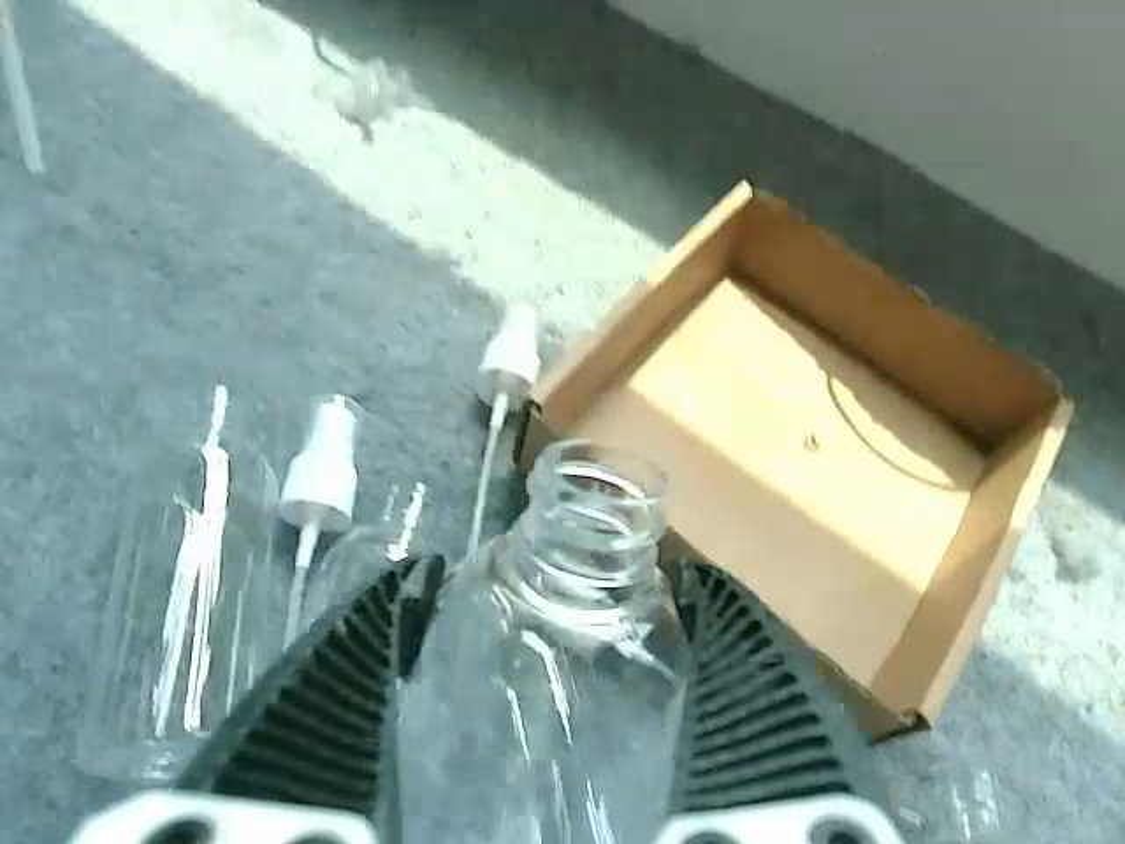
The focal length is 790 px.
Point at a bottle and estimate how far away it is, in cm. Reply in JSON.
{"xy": [540, 704], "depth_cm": 11.5}
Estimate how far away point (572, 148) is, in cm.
39.0
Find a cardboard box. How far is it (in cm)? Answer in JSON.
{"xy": [853, 447], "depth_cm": 32.5}
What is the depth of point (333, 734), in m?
0.087
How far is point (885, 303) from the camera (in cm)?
33.8
